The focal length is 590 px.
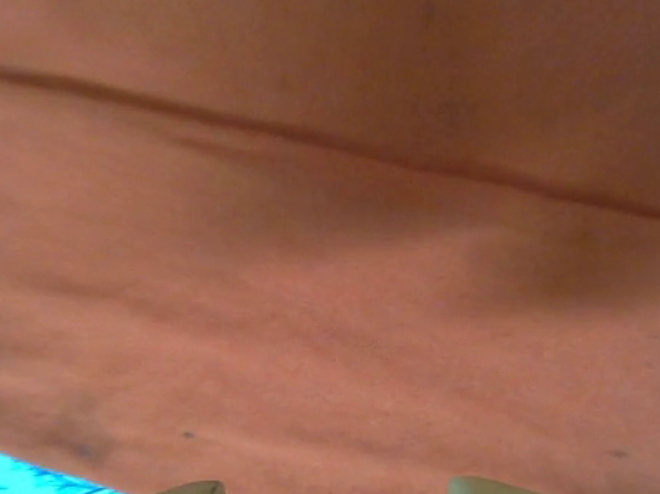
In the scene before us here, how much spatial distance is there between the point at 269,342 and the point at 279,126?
0.050 meters

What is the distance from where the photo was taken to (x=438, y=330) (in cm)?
12.6

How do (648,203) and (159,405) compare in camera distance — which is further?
(159,405)

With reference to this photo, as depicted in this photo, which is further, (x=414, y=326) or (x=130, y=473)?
(x=130, y=473)

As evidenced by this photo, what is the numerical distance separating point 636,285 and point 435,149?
4.8 cm

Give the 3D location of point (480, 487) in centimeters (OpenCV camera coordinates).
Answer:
(2.2, 3.5, 8.3)

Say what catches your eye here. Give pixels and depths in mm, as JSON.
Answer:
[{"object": "orange cloth", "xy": [326, 224], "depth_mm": 123}]

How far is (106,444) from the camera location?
0.157 metres

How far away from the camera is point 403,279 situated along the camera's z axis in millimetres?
124

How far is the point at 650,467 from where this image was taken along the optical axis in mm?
126

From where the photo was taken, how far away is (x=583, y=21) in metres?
0.101

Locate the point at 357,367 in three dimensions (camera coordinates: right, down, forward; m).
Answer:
(0.006, 0.028, 0.133)

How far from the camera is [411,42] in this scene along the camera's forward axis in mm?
108

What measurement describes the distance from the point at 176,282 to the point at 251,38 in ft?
0.186

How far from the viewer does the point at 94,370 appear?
0.490 feet

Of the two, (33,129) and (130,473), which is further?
(130,473)

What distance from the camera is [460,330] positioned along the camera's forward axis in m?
0.125
